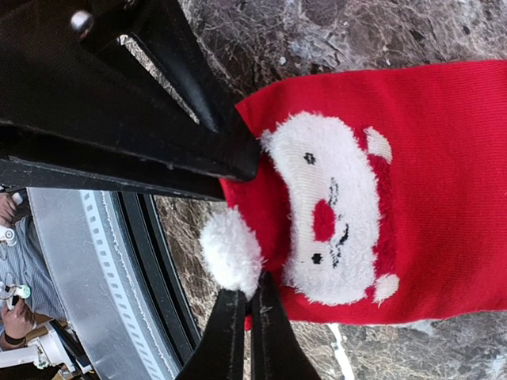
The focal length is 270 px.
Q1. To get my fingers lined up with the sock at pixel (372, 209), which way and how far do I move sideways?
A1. Around 38 millimeters to the right.

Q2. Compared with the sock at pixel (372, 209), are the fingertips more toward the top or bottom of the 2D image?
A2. The fingertips are closer to the bottom edge than the sock at pixel (372, 209).

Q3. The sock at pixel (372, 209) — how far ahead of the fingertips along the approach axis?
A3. The sock at pixel (372, 209): 12 millimeters.

